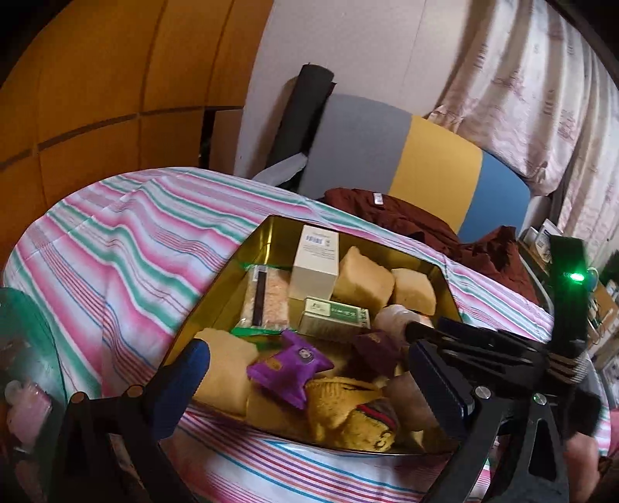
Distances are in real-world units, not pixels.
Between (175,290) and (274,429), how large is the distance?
0.615 feet

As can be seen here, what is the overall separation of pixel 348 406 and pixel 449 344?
0.082 meters

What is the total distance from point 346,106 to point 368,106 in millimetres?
94

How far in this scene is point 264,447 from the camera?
0.487ft

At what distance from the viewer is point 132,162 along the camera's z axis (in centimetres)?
57.2

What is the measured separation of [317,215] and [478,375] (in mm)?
416

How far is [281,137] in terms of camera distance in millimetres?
1014

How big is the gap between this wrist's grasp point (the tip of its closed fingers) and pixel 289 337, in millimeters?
84

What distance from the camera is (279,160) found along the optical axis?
41.58 inches

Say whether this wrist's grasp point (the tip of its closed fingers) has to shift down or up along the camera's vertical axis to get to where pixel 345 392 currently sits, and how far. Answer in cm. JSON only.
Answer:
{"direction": "down", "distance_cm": 5.5}

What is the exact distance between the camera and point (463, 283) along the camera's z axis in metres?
0.423

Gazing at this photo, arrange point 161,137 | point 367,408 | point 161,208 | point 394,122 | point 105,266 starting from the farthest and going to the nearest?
point 394,122 > point 161,137 > point 161,208 > point 105,266 > point 367,408

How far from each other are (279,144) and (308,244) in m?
0.945

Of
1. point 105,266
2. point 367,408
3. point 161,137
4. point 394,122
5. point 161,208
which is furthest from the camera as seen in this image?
point 394,122

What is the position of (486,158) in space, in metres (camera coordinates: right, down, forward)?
(0.835, -0.525, 0.788)

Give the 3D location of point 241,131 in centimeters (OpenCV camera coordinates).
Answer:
(-39.5, -83.0, 120.6)

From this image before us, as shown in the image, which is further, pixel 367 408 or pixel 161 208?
pixel 161 208

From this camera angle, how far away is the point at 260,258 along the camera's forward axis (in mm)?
335

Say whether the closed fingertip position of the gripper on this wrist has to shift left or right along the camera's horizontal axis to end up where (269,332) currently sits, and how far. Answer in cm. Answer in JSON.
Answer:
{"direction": "left", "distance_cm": 3.6}

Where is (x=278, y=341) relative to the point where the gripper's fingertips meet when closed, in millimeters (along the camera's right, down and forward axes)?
(-29, 35, 97)

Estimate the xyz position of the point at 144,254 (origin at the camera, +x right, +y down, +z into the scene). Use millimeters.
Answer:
(-232, -23, 280)

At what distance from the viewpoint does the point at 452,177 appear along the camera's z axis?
0.844 meters

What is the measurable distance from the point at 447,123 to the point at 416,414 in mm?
1275

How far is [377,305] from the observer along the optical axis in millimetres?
275

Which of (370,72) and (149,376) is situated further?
(370,72)

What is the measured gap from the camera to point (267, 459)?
141mm

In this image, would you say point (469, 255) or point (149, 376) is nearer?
point (149, 376)
